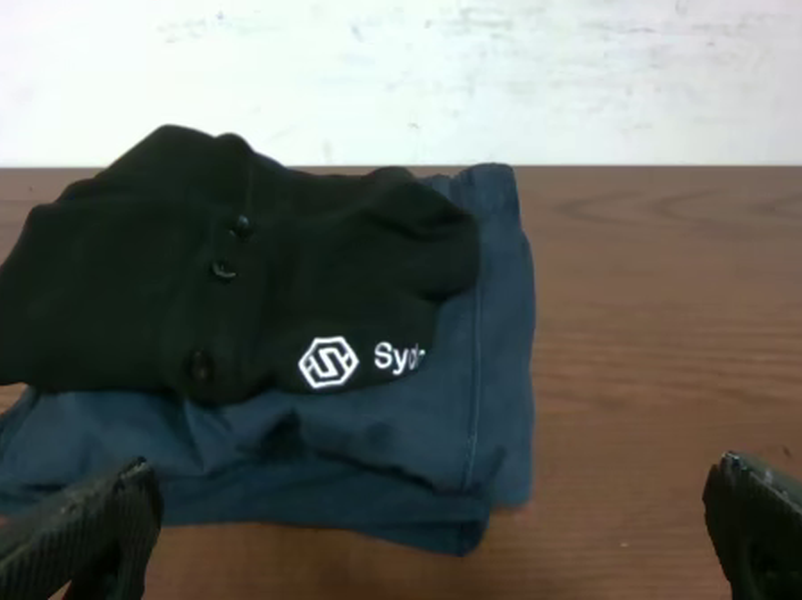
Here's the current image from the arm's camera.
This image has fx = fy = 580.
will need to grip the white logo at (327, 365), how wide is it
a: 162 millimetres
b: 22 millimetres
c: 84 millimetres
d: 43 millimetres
b
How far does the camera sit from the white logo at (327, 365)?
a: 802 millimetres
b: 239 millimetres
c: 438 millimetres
b
